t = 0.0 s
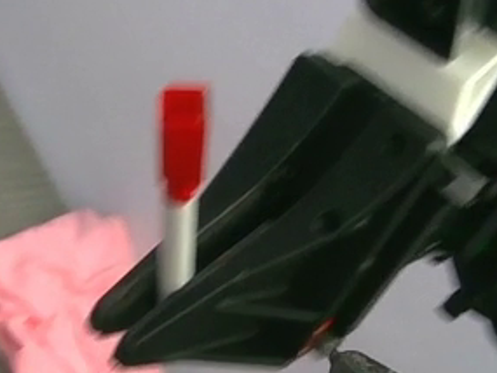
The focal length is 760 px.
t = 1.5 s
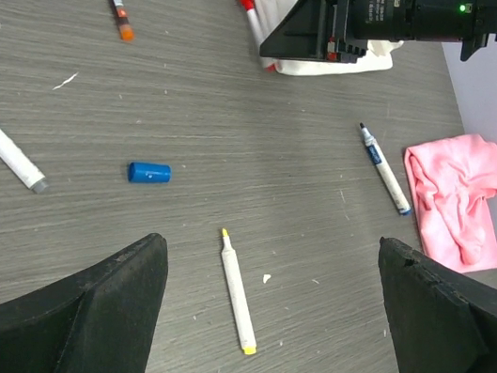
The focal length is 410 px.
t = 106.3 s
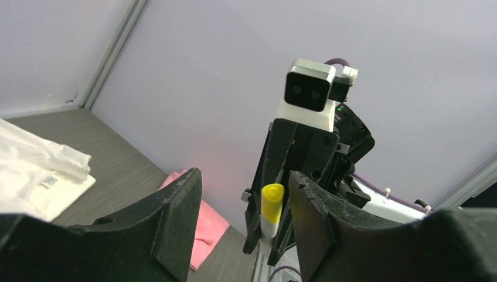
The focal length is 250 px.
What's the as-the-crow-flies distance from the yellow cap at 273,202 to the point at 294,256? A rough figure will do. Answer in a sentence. A straight line from the yellow cap at 273,202 to the point at 294,256 would be 760 millimeters long.
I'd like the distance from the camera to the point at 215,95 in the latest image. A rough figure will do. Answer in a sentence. Seen from the camera, the point at 215,95 in the latest image lies at a depth of 750 millimeters.
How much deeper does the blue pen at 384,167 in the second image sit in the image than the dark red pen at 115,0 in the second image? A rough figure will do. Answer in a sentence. How much farther the blue pen at 384,167 in the second image is than the dark red pen at 115,0 in the second image from the camera: 166 millimeters.
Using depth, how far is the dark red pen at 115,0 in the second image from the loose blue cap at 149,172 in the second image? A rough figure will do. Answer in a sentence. The loose blue cap at 149,172 in the second image lies at a distance from the dark red pen at 115,0 in the second image of about 156 millimeters.
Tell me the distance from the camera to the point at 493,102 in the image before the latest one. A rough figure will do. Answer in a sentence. Measured from the camera, the point at 493,102 in the image before the latest one is 713 millimeters away.
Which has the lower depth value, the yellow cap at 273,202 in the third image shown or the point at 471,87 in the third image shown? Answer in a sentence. Weighing the yellow cap at 273,202 in the third image shown against the point at 471,87 in the third image shown for camera distance, the nearer is the yellow cap at 273,202 in the third image shown.
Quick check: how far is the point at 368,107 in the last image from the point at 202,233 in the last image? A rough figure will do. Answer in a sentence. The actual distance between the point at 368,107 in the last image and the point at 202,233 in the last image is close to 558 millimeters.
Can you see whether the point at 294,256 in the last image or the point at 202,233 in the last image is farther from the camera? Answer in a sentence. Between the point at 294,256 in the last image and the point at 202,233 in the last image, the more distant from the lens is the point at 294,256 in the last image.
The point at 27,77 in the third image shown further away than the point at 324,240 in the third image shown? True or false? True
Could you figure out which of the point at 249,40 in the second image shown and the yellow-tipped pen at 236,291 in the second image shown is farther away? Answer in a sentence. Of the point at 249,40 in the second image shown and the yellow-tipped pen at 236,291 in the second image shown, the camera is farther from the point at 249,40 in the second image shown.
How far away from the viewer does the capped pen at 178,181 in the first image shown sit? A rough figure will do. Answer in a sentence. The depth of the capped pen at 178,181 in the first image shown is 195 millimeters.
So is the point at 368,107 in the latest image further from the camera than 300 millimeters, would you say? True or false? True
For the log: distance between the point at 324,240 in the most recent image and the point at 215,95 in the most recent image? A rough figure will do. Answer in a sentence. The point at 215,95 in the most recent image lies at a distance from the point at 324,240 in the most recent image of about 702 millimeters.
